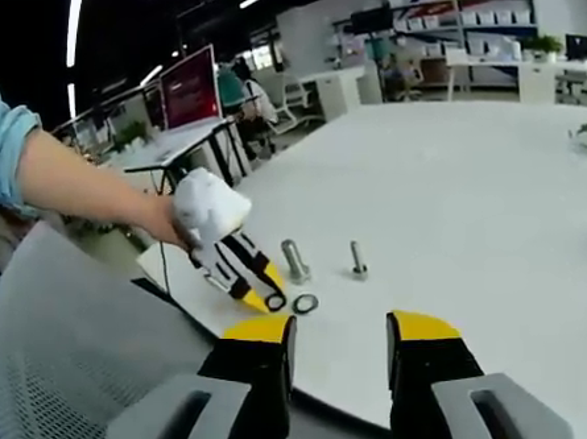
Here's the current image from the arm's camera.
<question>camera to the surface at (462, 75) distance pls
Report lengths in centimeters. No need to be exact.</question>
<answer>439 cm</answer>
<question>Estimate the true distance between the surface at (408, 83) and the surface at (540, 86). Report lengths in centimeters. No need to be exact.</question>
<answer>318 cm</answer>
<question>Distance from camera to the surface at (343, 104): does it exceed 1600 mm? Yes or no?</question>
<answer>yes</answer>
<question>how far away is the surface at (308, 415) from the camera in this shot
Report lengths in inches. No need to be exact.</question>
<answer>9 in</answer>
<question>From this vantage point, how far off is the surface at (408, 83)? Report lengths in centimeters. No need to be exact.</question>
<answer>464 cm</answer>
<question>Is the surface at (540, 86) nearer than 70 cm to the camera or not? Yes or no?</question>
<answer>no</answer>
